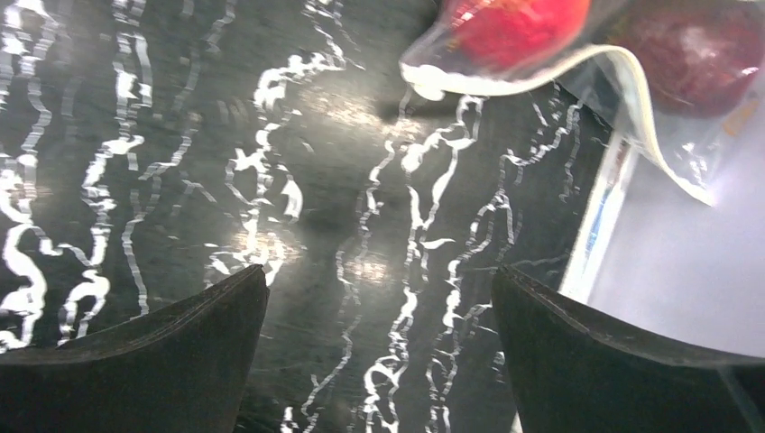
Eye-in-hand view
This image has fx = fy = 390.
<question>Going by the picture, should the bag at (657, 59) be shifted right or left to make it more off-centre?</question>
<answer>right</answer>
<question>If the camera wanted to lean toward the bag at (657, 59), which way would it lean, left or right?</question>
<answer>right</answer>
<question>Which half of the picture (left or right) would you mask so that the food at (511, 32) stays visible?</question>
<answer>left</answer>
<question>If the gripper's lateral error is its position minus the food at (511, 32)'s, with leftward positive in the camera view, is that error positive or negative?</question>
<answer>positive</answer>
